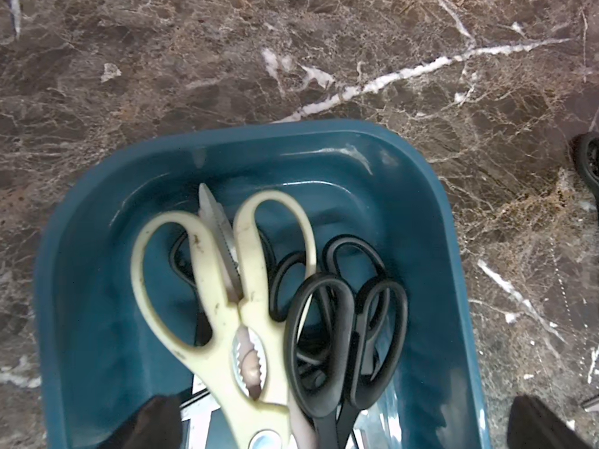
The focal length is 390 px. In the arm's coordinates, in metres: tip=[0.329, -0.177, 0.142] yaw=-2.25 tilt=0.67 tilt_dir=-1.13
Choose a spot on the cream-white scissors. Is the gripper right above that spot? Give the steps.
Cream-white scissors: pixel (245, 379)
Where the gripper would land: (278, 335)
Error right in the picture: about -0.014 m
Error up in the picture: about -0.019 m
Picture right, in the arm's axes = (cos(yaw), sin(yaw)) = (cos(-2.25), sin(-2.25)) = (-0.628, -0.778)
Picture up, in the arm's axes = (-sin(yaw), cos(yaw)) = (0.778, -0.628)
Move = error right * picture right + error up * picture up = -0.014 * (-0.628, -0.778) + (-0.019) * (0.778, -0.628) = (-0.006, 0.023) m
Goal = tip + move = (0.329, -0.177) + (-0.006, 0.023) = (0.323, -0.154) m
Length of the move = sqrt((-0.006)^2 + 0.023^2) = 0.024 m
Lined up (within 0.02 m)? 0.024 >= 0.02, so no
